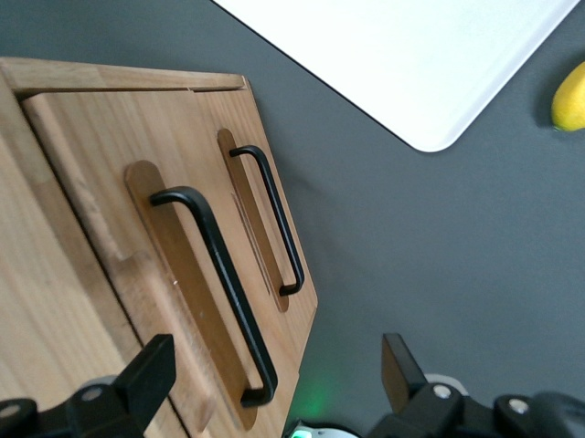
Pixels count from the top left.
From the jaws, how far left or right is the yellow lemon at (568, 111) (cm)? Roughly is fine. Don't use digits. Right by twenty-eight centimetres.
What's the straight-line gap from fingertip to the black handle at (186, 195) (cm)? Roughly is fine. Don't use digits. Ten centimetres.
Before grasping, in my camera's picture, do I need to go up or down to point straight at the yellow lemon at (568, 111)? Up.
